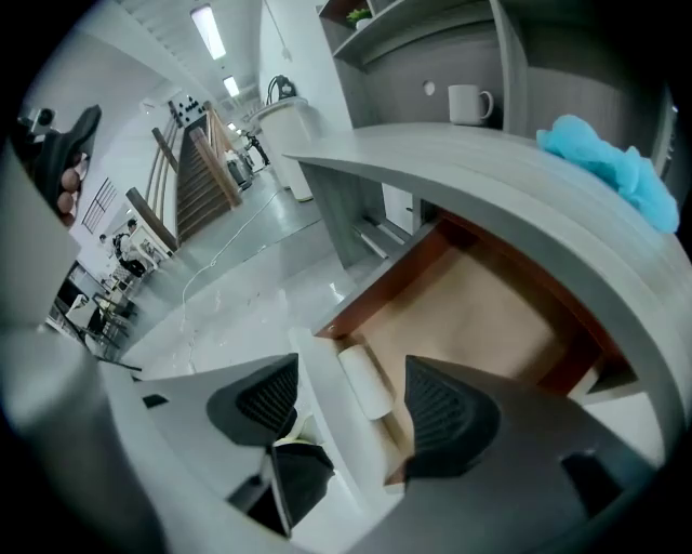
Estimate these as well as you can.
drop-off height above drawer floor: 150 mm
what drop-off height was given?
150 mm

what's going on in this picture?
a gripper is over an open desk drawer with a white cylindrical item in it, in a big room with stairs and people in the background.

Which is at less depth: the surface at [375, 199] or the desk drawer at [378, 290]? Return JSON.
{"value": "desk drawer at [378, 290]"}

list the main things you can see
desk, open drawer, mug, blue crumpled item, plant, stairs, people, gripper

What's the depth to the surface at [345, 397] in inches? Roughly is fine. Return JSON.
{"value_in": 6}

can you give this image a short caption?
a robot gripper reaching toward an open drawer in a bright indoor space.

